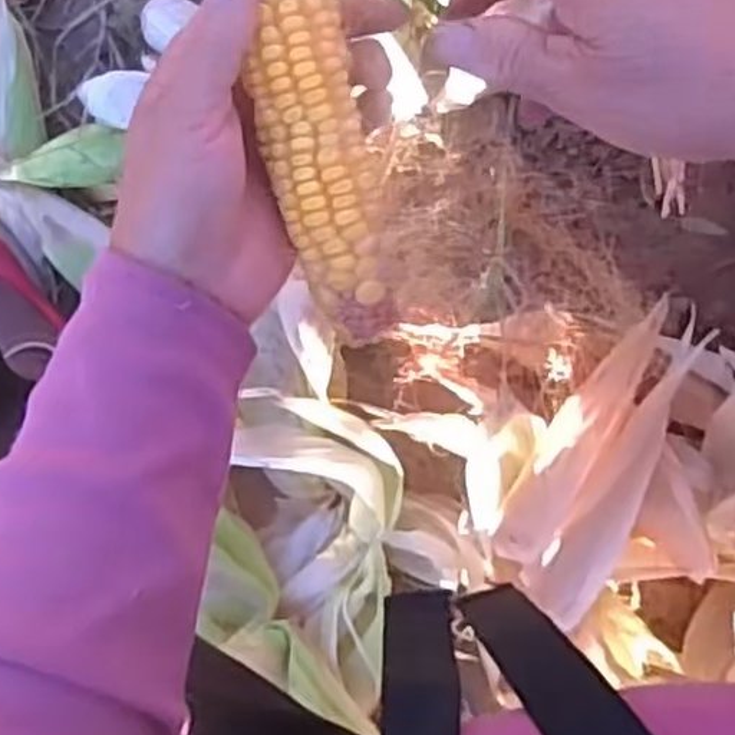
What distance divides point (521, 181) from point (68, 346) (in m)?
0.480

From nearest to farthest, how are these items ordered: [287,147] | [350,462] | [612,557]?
[287,147]
[612,557]
[350,462]

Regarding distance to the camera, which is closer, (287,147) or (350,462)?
(287,147)

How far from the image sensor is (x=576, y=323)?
667 millimetres

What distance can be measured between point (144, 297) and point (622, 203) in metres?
0.513

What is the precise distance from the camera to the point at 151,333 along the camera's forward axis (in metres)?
0.306

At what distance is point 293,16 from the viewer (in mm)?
296

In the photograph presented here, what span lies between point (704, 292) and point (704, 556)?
0.199 meters

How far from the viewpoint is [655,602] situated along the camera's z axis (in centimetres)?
81.0

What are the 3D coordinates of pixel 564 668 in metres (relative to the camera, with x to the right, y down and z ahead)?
(0.076, 0.114, 0.397)

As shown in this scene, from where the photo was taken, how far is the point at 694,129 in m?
0.276

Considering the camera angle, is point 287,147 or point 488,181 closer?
point 287,147

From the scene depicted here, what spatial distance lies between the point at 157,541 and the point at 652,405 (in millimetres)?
429

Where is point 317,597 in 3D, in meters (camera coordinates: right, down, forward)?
(-0.043, 0.184, 0.811)

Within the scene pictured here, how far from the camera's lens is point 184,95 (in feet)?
0.962

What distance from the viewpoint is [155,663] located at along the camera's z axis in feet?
1.058

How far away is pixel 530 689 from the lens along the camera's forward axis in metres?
0.394

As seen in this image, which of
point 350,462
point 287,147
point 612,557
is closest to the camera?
point 287,147

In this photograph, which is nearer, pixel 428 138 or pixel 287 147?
pixel 287 147

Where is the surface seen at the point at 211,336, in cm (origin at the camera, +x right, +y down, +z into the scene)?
(-5.4, -1.2, 32.0)

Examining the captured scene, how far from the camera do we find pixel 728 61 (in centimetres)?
26.5

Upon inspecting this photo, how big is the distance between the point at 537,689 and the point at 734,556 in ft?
1.159

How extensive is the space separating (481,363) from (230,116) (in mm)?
428
